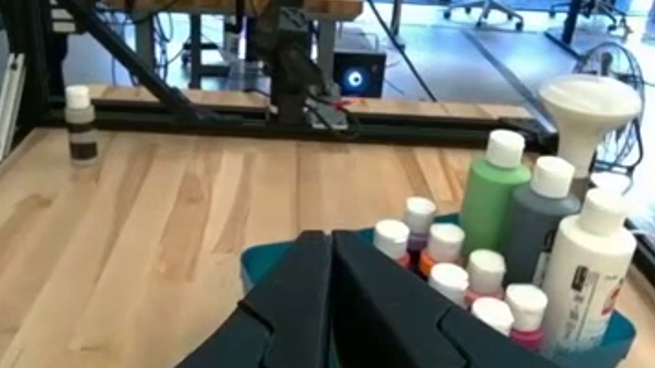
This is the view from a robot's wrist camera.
real length of the tall white bottle @ <595, 245>: 114 mm
the tall white bottle @ <595, 245> vs the big green bottle @ <497, 173> closest: The tall white bottle
